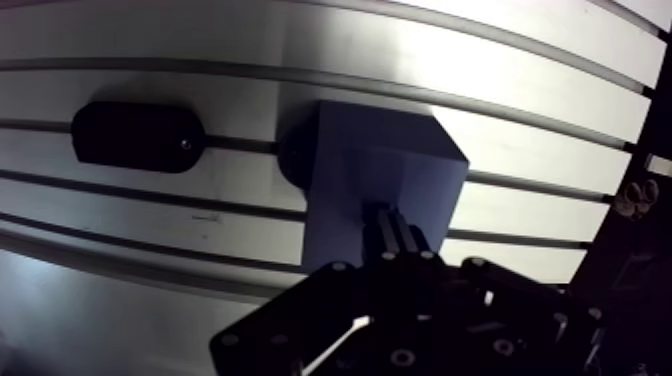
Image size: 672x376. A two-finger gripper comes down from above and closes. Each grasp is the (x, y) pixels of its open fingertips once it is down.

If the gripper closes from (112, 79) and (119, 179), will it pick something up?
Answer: Yes

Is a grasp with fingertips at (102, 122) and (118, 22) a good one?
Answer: No

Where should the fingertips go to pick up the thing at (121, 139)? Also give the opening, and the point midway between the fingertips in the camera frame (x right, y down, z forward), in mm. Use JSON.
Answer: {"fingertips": [[125, 176], [138, 83]], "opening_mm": 72, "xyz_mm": [-131, -41, 238]}

